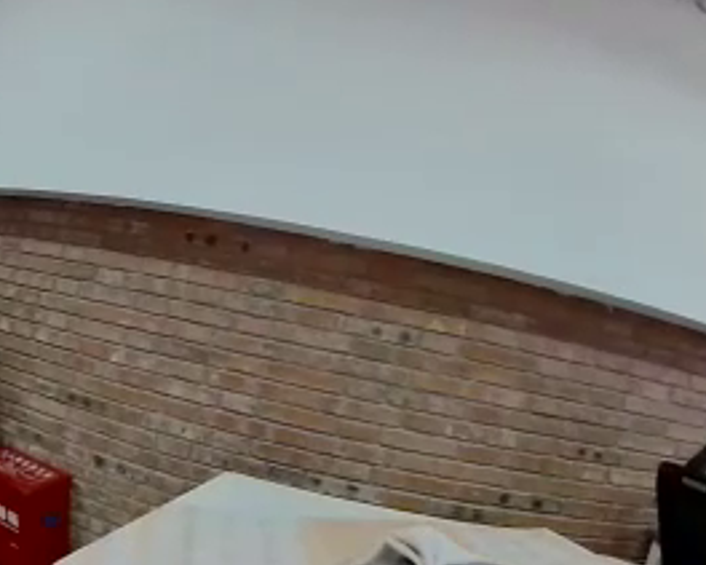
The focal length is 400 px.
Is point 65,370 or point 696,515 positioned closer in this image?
point 696,515

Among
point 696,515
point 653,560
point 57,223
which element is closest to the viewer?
point 696,515

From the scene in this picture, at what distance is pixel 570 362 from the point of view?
43.49 inches

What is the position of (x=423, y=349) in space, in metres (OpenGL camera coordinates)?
(0.206, -0.195, -1.164)

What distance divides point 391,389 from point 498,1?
1.354 m

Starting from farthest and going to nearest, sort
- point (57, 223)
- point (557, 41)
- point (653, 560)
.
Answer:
point (57, 223) > point (557, 41) > point (653, 560)

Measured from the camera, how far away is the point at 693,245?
100.5 cm

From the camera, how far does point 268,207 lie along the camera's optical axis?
116.0 cm

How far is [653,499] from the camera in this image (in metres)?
0.967

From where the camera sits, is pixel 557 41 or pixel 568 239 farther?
pixel 557 41

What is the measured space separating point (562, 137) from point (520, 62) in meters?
0.292

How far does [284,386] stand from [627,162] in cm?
125.9

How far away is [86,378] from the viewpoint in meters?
1.268

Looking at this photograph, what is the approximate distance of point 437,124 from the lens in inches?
45.53

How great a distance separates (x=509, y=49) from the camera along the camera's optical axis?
1.196m

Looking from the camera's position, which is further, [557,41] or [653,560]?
[557,41]

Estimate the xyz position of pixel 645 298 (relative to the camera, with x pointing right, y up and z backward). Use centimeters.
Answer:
(84.1, -1.8, -99.1)

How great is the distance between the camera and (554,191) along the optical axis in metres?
1.082

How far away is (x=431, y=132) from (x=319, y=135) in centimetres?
32.1

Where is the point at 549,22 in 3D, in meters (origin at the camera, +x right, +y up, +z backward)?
(0.629, 0.924, -1.213)

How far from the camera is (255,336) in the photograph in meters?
1.229

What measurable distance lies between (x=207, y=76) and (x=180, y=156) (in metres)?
0.289

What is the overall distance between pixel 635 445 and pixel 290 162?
4.517 ft
